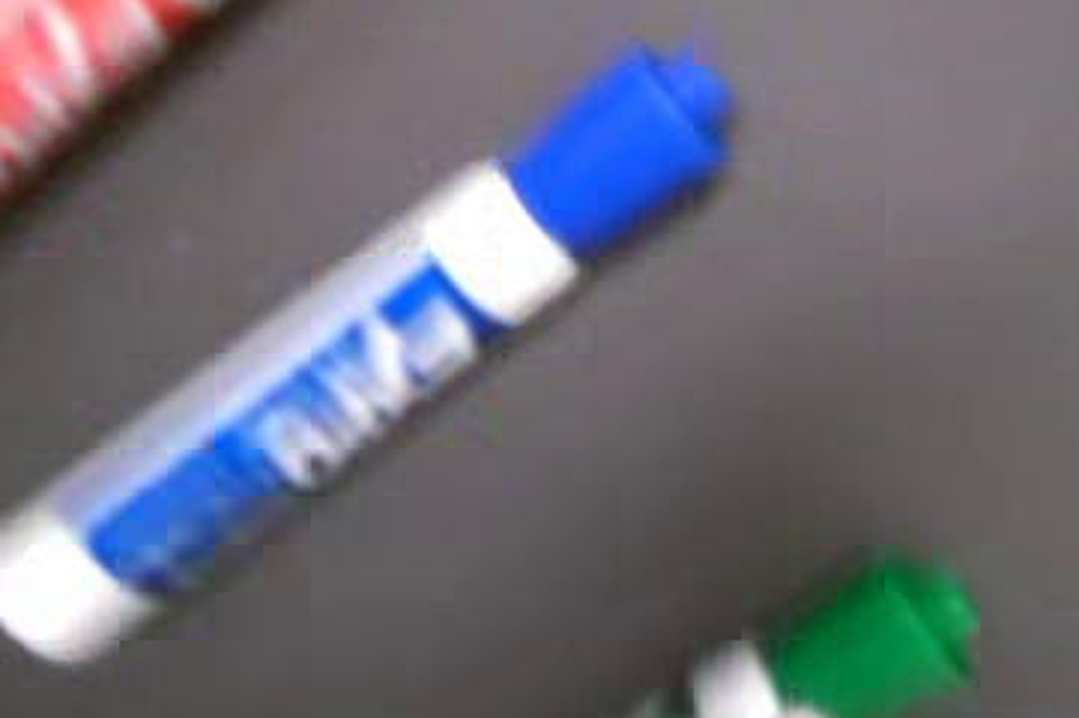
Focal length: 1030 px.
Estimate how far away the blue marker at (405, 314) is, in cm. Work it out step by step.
True span ≈ 12.7 cm
Endpoints: (1, 630), (714, 75)
Span in pixels = √((714 − 1)² + (630 − 75)²) = 904 px
Distance from the camera = focal length × true span ÷ span in pixels = 1030 × 12.7 ÷ 904 = 14.5 cm
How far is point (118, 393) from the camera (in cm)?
16.1
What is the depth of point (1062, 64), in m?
0.139
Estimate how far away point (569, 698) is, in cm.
16.7
